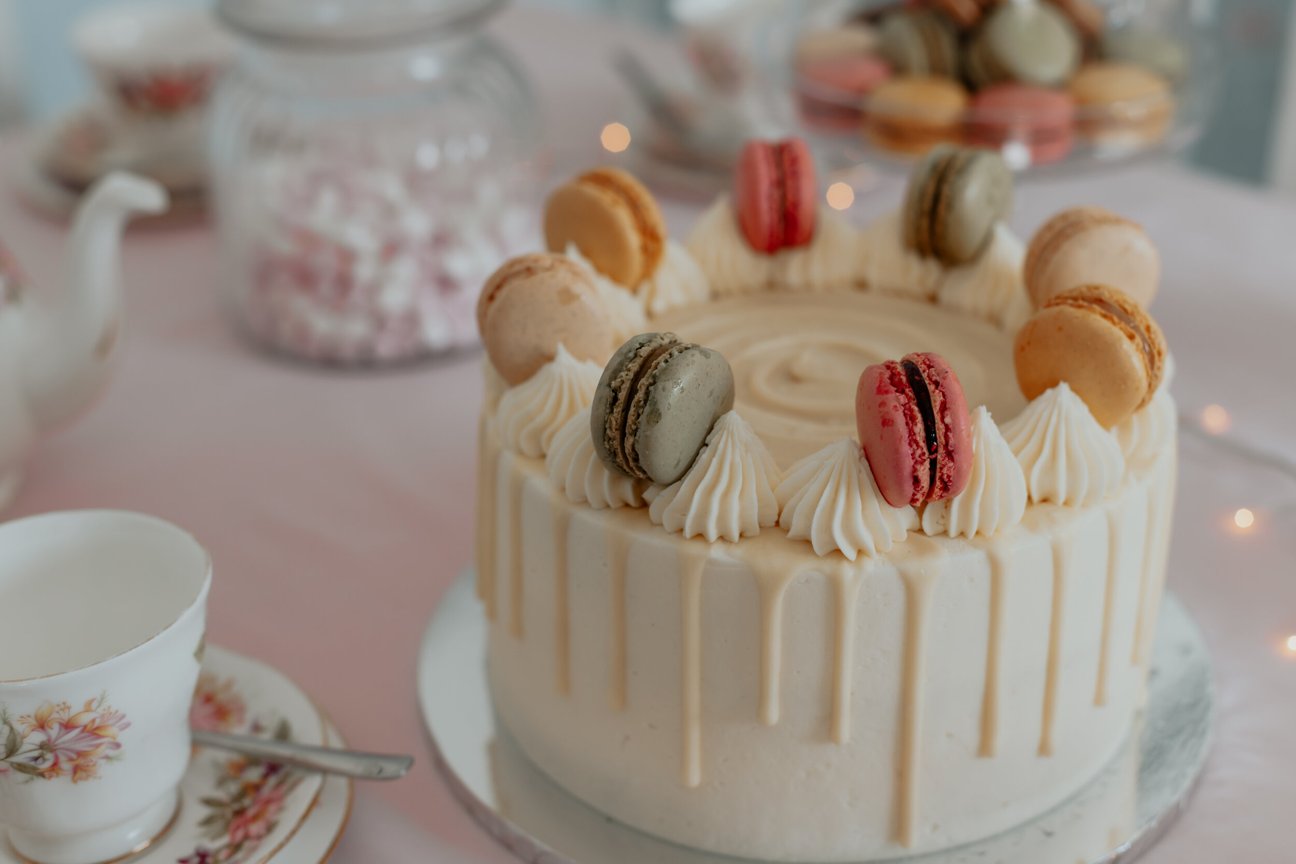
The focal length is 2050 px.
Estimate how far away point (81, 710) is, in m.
0.595
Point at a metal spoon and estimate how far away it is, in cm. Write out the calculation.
Pixel: (311, 755)
Edges: (192, 735), (407, 771)
Span in the image = sqrt((407 - 192)^2 + (771 - 735)^2) = 218 px
Real span: about 6.9 cm
Depth = focal length * real span / span in the image = 2050 * 6.9 / 218 = 64.9 cm
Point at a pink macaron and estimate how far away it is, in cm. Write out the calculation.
Pixel: (915, 429)
Edges: (901, 358), (928, 500)
Span in the image = sqrt((928 - 901)^2 + (500 - 358)^2) = 145 px
Real span: about 4.2 cm
Depth = focal length * real span / span in the image = 2050 * 4.2 / 145 = 59.4 cm
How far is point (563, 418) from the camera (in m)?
0.653
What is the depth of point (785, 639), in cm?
61.0
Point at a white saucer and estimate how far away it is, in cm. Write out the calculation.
Pixel: (100, 156)
Edges: (17, 161), (203, 176)
Span in the image = sqrt((203 - 17)^2 + (176 - 161)^2) = 187 px
Real span: about 10.1 cm
Depth = focal length * real span / span in the image = 2050 * 10.1 / 187 = 110.7 cm
